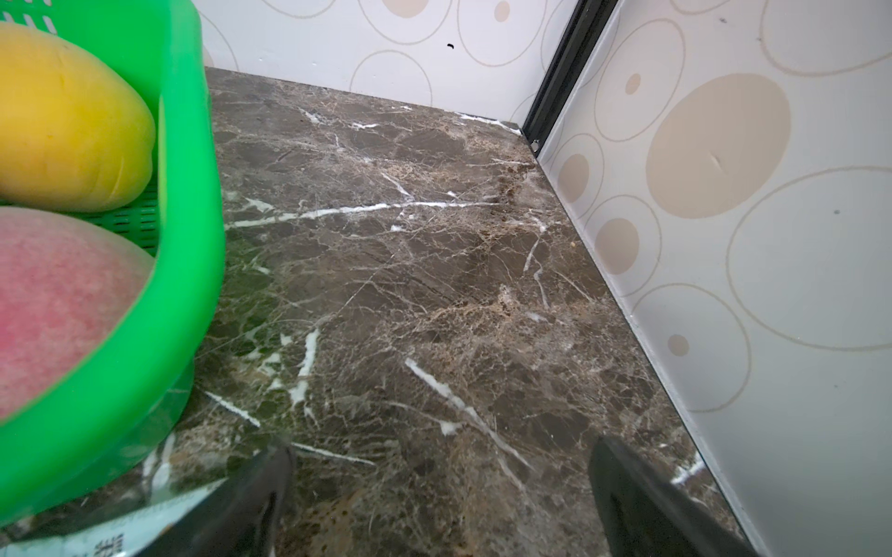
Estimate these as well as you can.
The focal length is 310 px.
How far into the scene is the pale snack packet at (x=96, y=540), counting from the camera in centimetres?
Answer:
10.4 centimeters
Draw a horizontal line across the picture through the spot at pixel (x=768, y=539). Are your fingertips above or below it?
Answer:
above
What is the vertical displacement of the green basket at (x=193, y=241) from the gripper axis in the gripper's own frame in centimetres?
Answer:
up: 5.9 centimeters
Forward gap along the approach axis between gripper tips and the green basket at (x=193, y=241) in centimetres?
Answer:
1.4 centimeters
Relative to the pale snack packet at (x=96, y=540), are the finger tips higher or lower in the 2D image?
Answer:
higher
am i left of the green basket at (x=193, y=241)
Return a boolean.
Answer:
false
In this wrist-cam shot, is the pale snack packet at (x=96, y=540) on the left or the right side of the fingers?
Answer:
left
